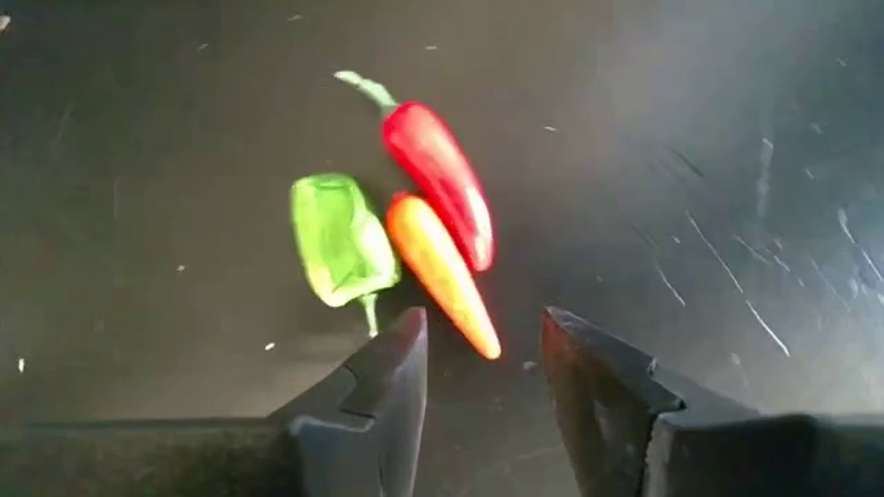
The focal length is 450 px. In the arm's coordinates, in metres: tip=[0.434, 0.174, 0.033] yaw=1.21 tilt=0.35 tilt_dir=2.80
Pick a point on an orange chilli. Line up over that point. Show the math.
Orange chilli: pixel (442, 274)
Where the gripper would land: (486, 309)
Gap right in the image: about -0.014 m
Gap up in the image: about 0.011 m
Image right, in the arm's axes = (cos(yaw), sin(yaw)) = (cos(1.21), sin(1.21)) = (0.353, 0.936)
Image up, in the arm's axes = (-sin(yaw), cos(yaw)) = (-0.936, 0.353)
Move = gap right * image right + gap up * image up = -0.014 * (0.353, 0.936) + 0.011 * (-0.936, 0.353) = (-0.015, -0.009) m
New position = tip + move = (0.434, 0.174) + (-0.015, -0.009) = (0.419, 0.165) m
Distance to move = sqrt((-0.015)^2 + (-0.009)^2) = 0.017 m
Already lined up (within 0.02 m)? 0.017 < 0.02, so yes
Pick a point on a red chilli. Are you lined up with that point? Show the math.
Red chilli: pixel (441, 182)
Where the gripper would land: (486, 309)
Gap right in the image: about -0.014 m
Gap up in the image: about 0.037 m
Image right, in the arm's axes = (cos(yaw), sin(yaw)) = (cos(1.21), sin(1.21)) = (0.353, 0.936)
Image up, in the arm's axes = (-sin(yaw), cos(yaw)) = (-0.936, 0.353)
Move = gap right * image right + gap up * image up = -0.014 * (0.353, 0.936) + 0.037 * (-0.936, 0.353) = (-0.040, 0.000) m
New position = tip + move = (0.434, 0.174) + (-0.040, 0.000) = (0.394, 0.174) m
Distance to move = sqrt((-0.040)^2 + 0.000^2) = 0.040 m
Lined up (within 0.02 m)? 0.040 >= 0.02, so no
